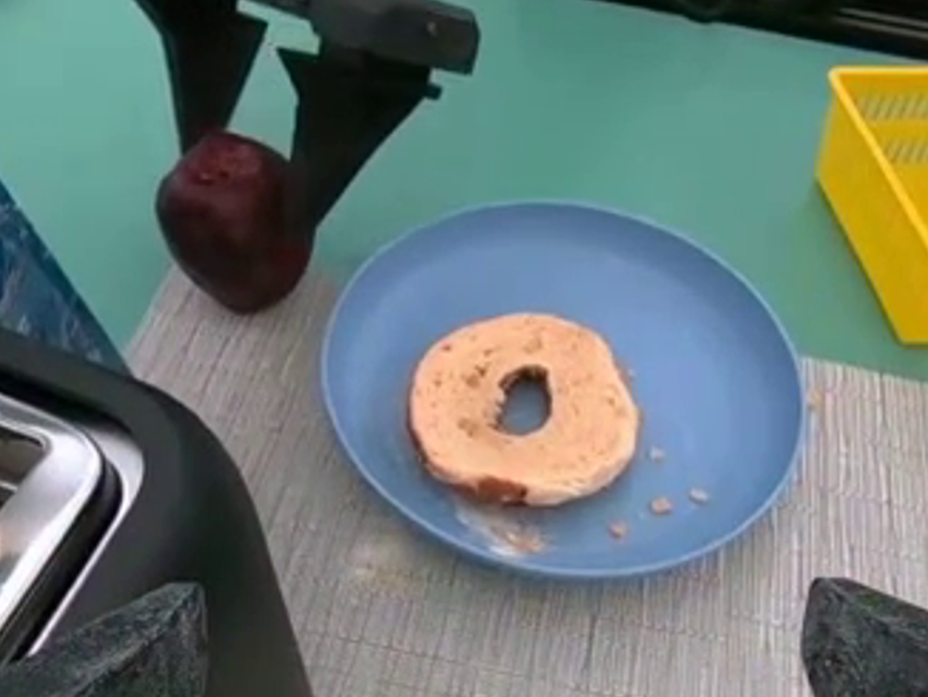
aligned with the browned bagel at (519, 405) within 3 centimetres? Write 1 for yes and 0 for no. 0
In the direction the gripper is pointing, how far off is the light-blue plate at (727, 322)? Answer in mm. Approximately 310 millimetres.
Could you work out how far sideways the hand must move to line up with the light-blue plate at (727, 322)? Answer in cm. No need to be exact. 12 centimetres right.
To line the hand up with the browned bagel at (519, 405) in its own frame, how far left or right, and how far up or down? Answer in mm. 24 millimetres right, 49 millimetres down.
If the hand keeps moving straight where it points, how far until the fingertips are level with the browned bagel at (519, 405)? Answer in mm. Approximately 274 millimetres.
